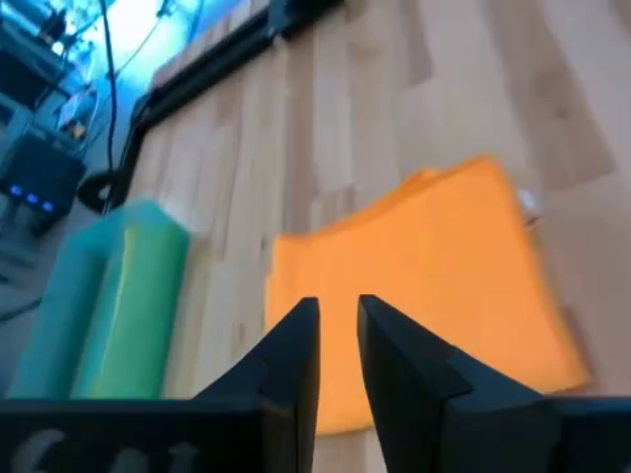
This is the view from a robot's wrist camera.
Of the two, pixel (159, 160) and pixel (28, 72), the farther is pixel (28, 72).
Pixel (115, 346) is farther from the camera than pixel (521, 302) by 5.2 inches.
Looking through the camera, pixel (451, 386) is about 2.4 inches away.
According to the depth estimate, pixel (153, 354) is 16.1 inches from the camera.
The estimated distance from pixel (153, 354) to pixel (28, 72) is 150.3 inches.
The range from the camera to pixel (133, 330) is 15.8 inches.
